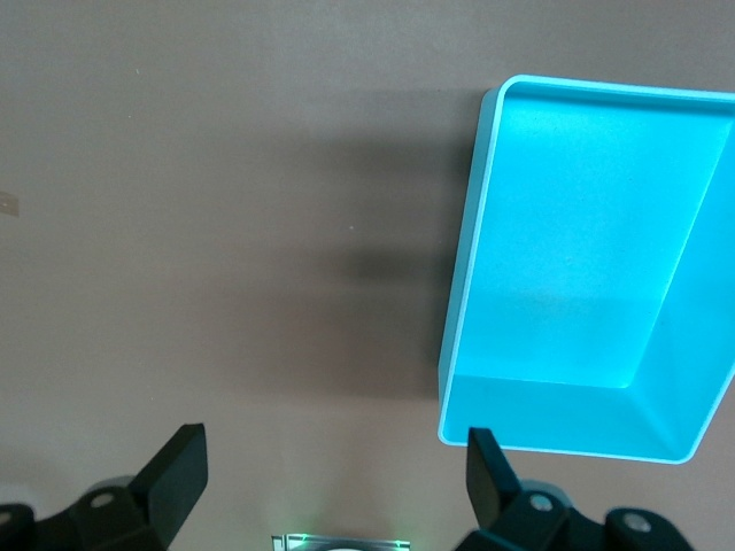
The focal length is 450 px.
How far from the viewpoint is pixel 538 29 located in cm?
36.3

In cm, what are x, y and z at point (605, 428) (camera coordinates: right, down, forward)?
(23.5, 15.1, 44.0)

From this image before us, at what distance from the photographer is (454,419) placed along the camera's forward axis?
1.443 ft

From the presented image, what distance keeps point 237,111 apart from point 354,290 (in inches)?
8.09

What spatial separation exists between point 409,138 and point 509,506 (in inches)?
13.70

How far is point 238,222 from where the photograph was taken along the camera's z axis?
1.452ft

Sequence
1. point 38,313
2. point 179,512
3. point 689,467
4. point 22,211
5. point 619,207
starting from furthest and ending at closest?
point 689,467 → point 38,313 → point 22,211 → point 619,207 → point 179,512

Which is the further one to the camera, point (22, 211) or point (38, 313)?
point (38, 313)

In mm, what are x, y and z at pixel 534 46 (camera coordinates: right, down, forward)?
(137, -193, 368)

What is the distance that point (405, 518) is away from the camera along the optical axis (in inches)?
23.92

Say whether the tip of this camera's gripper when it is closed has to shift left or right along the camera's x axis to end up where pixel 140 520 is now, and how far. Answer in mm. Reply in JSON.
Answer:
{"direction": "left", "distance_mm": 43}

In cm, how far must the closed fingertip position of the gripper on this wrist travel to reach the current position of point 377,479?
46.4

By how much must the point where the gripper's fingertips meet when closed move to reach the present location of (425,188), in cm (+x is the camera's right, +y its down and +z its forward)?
(6.3, -14.3, 25.7)

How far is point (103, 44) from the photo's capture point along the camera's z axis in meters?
0.38

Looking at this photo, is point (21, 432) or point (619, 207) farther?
point (21, 432)

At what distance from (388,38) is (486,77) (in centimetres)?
8.9

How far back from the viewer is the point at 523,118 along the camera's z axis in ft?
1.28

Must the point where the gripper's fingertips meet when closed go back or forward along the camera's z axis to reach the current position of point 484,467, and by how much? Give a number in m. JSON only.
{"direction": "back", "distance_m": 0.039}

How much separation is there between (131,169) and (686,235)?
54.0 cm

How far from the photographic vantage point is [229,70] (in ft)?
1.27

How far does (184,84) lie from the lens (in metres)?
0.39

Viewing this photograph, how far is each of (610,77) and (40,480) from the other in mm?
830

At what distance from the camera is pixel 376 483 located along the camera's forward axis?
583 mm

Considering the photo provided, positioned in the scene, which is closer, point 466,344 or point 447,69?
point 447,69

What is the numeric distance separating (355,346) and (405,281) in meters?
0.10

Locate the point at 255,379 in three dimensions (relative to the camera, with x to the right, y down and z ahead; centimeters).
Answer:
(-13.5, 12.0, 52.1)

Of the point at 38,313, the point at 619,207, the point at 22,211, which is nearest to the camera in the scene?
the point at 619,207
